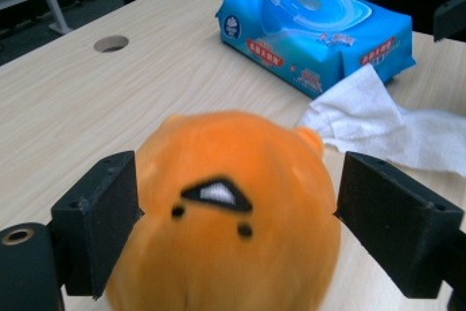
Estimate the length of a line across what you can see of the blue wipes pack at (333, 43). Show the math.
True span ≈ 20.6 cm
Opposite edges: (225, 43), (411, 43)
Span in the image = 411 - 225 = 186 px
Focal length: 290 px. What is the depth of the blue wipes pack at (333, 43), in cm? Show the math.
Depth = focal length · true span / span in the image = 290 · 20.6 / 186 = 32.1 cm
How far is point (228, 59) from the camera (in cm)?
37.0
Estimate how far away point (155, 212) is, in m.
0.09
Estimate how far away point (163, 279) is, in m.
0.10
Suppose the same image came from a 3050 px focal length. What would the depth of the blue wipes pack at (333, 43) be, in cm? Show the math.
Depth = focal length · true span / span in the image = 3050 · 20.6 / 186 = 337.8 cm
